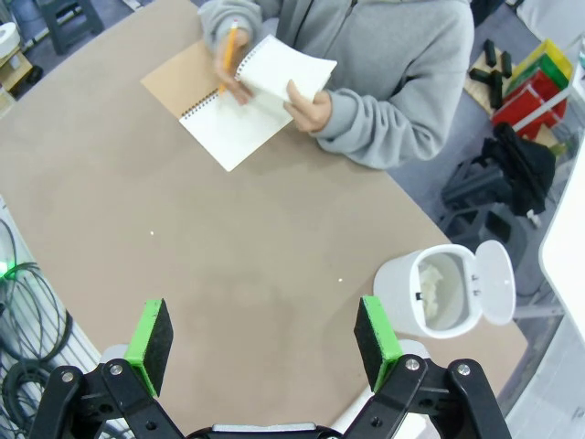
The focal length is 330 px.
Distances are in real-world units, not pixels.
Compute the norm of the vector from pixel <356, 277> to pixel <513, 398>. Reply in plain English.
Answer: The distance from pixel <356, 277> to pixel <513, 398> is 174cm.
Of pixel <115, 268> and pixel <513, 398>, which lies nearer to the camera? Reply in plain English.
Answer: Of pixel <513, 398> and pixel <115, 268>, the one nearer the lens is pixel <115, 268>.
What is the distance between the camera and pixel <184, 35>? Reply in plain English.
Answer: The camera is separated from pixel <184, 35> by 62cm.
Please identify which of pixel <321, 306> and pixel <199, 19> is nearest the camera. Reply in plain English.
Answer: Of pixel <321, 306> and pixel <199, 19>, the shallower in depth is pixel <321, 306>.
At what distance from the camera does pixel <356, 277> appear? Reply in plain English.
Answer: From the viewpoint of this photo, pixel <356, 277> is 56cm away.
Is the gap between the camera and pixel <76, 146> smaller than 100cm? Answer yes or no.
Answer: Yes.
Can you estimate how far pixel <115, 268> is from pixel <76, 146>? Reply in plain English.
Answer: The 3D distance between pixel <76, 146> and pixel <115, 268> comes to 25cm.
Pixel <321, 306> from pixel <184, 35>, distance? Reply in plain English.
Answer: Going straight from pixel <321, 306> to pixel <184, 35> covers 63cm.
